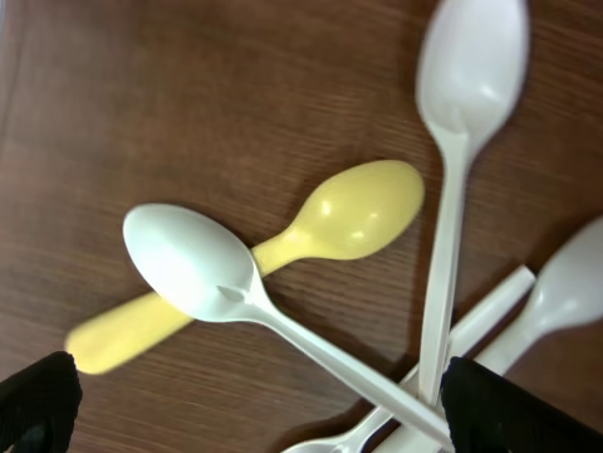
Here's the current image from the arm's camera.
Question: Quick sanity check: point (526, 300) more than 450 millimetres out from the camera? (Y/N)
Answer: N.

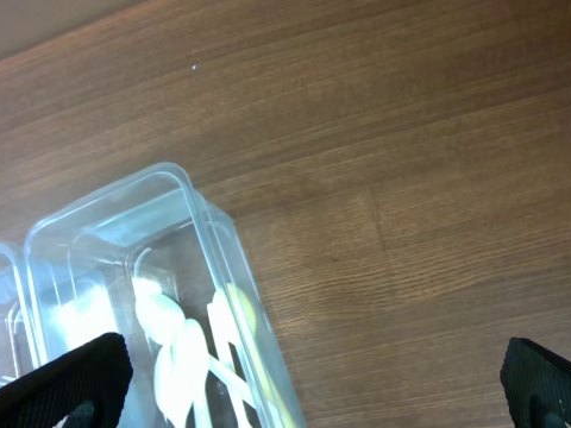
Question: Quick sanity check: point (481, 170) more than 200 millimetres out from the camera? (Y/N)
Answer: Y.

